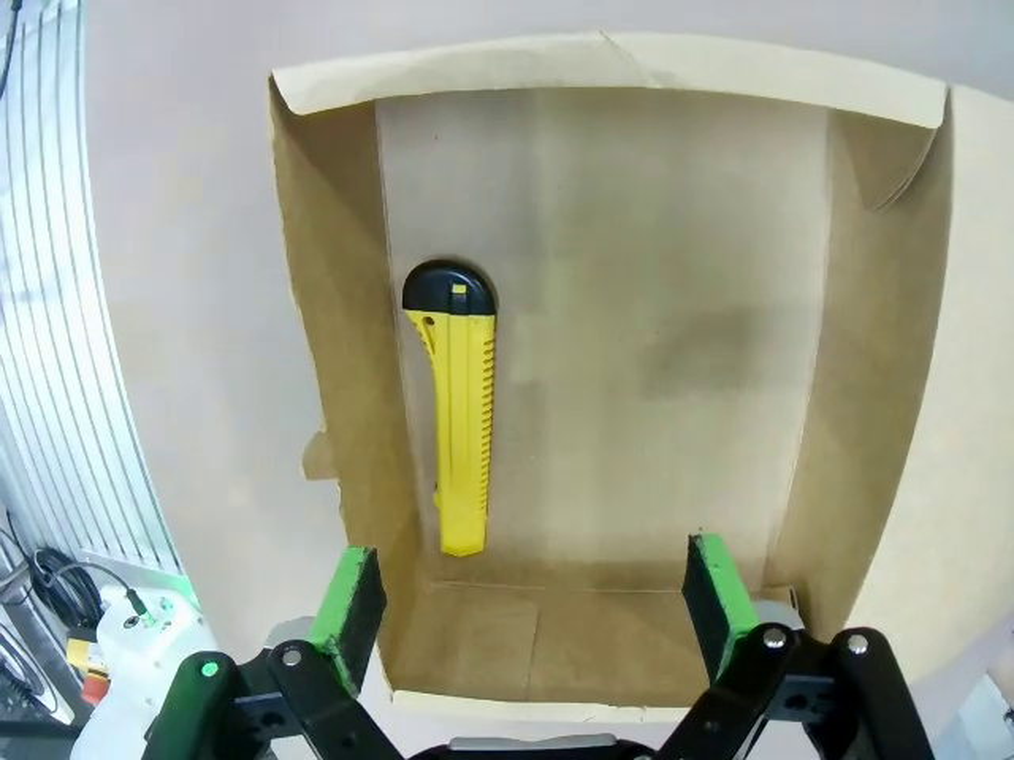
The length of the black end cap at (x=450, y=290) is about 3.5cm.
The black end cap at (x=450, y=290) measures 2.0cm across.
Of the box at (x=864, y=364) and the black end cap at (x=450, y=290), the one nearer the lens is the box.
